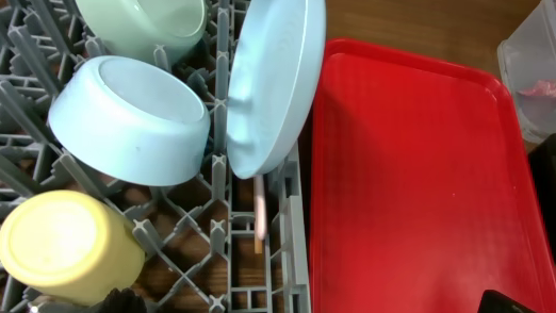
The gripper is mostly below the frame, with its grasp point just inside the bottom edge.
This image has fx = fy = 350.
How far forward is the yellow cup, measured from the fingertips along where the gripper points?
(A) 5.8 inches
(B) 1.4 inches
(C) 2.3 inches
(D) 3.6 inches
D
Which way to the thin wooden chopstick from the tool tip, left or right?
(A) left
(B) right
A
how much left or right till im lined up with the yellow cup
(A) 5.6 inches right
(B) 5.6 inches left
B
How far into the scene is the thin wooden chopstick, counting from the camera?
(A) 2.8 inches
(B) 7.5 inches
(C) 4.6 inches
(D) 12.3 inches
D
